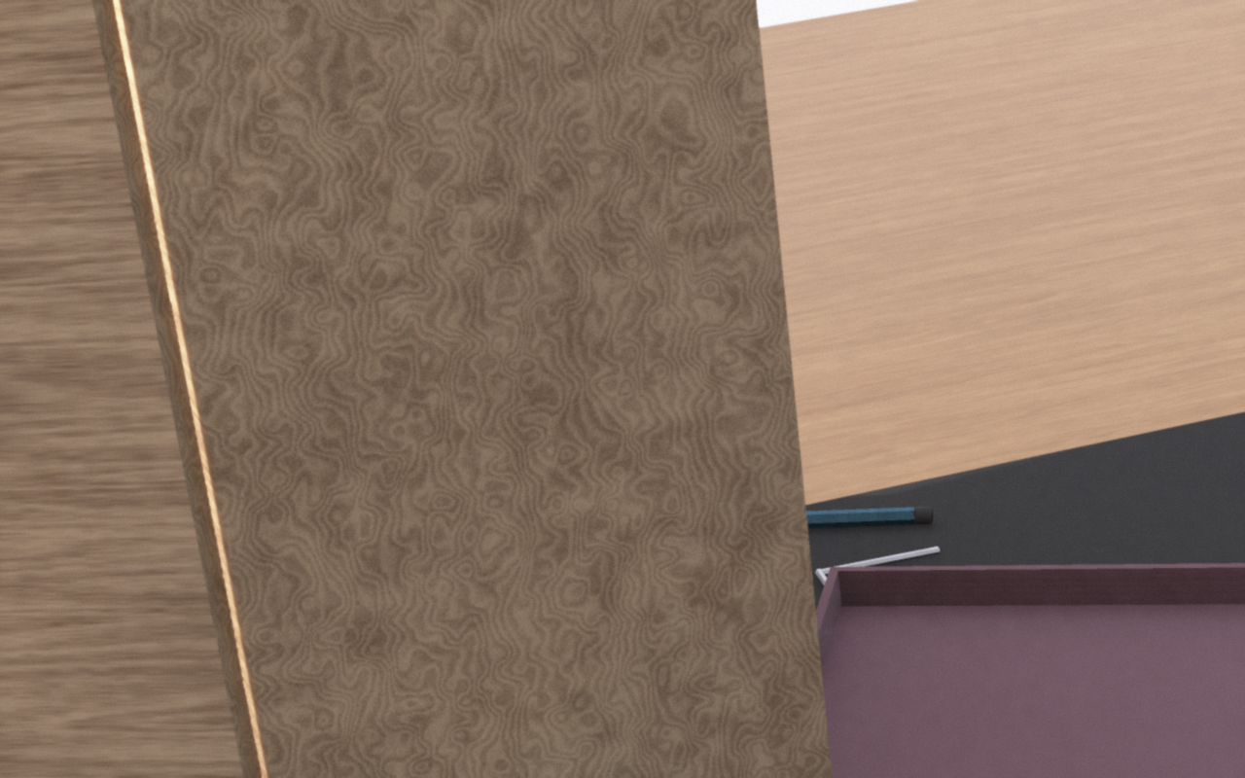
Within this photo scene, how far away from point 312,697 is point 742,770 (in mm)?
159

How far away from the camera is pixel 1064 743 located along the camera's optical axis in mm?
1025

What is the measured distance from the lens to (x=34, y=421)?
0.731 metres

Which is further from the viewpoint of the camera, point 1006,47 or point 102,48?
point 1006,47

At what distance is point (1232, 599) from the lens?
44.25 inches

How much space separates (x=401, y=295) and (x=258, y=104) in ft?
0.244

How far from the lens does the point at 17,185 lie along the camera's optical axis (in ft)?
2.307

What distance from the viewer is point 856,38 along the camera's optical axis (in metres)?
5.526

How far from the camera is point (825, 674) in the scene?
43.58 inches

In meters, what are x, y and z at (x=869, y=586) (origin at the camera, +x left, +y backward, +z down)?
(-0.118, -1.163, 0.095)

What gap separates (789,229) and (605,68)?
3.502 meters

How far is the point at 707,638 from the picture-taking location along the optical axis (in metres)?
0.815

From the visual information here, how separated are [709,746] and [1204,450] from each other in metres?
0.558

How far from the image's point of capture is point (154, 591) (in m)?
0.746

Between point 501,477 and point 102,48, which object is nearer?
point 102,48

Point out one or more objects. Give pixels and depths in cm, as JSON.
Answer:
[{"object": "pencil", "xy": [870, 517], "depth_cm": 125.5}]

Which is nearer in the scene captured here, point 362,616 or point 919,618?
point 362,616

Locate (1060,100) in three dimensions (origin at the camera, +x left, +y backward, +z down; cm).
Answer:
(-87.1, -481.8, -57.3)
